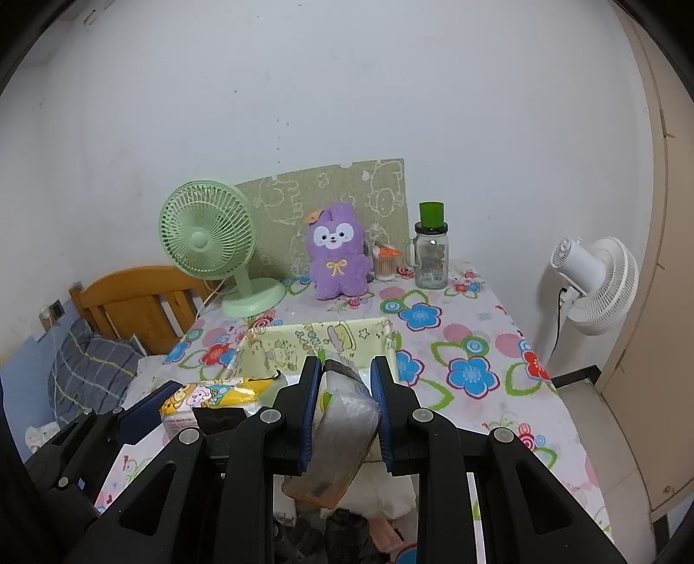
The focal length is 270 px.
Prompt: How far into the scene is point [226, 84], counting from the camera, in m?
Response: Approx. 0.469 m

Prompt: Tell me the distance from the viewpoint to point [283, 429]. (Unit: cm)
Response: Approx. 7.3 cm

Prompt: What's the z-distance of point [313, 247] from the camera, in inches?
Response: Approx. 23.6 in

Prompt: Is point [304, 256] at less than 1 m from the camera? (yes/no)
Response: Yes

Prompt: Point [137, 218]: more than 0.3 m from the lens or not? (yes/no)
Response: Yes

